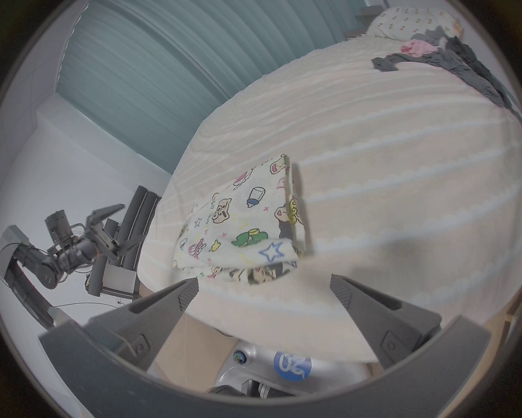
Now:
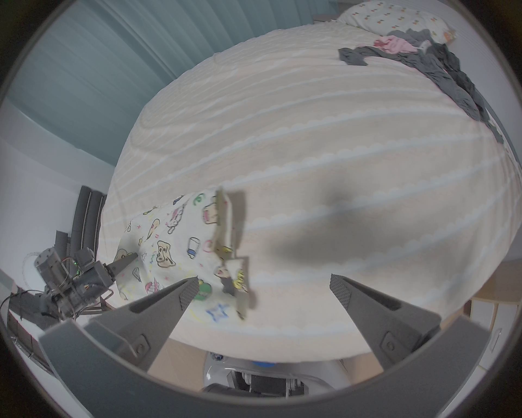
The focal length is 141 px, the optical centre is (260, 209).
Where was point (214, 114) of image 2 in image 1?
[270, 120]
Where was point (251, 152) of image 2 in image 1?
[307, 143]
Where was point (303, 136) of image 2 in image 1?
[352, 128]
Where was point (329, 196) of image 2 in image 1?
[380, 171]
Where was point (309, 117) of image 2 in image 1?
[355, 115]
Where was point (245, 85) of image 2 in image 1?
[296, 96]
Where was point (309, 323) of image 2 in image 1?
hidden
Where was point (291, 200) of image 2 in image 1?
[346, 176]
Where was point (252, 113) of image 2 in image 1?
[305, 116]
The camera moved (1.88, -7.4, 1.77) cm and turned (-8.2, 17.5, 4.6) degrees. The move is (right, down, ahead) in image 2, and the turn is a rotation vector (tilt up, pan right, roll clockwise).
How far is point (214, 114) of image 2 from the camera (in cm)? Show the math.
Match in image 1: (270, 120)
Lens distortion: too large to triangulate
Depth ≈ 32.3 cm
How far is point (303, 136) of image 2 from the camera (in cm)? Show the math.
Match in image 1: (352, 128)
Lens distortion: too large to triangulate
Depth ≈ 21.3 cm
